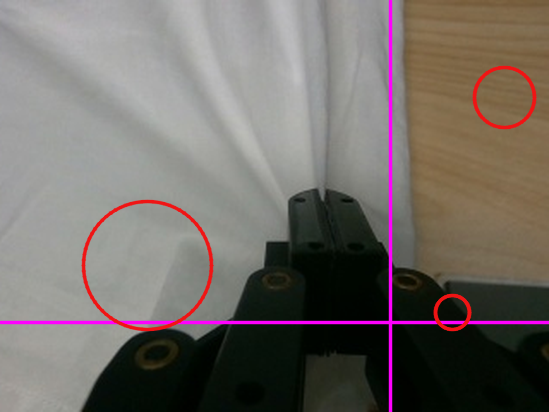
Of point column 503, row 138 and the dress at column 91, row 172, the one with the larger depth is the dress at column 91, row 172.
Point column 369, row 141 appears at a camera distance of fourteen centimetres.
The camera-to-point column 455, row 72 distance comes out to fifteen centimetres.
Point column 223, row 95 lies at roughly sixteen centimetres from the camera.
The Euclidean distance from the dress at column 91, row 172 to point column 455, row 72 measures sixteen centimetres.
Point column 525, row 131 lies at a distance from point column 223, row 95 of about twelve centimetres.
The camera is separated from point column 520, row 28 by fifteen centimetres.
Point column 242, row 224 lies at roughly fourteen centimetres from the camera.
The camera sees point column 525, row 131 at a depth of fourteen centimetres.
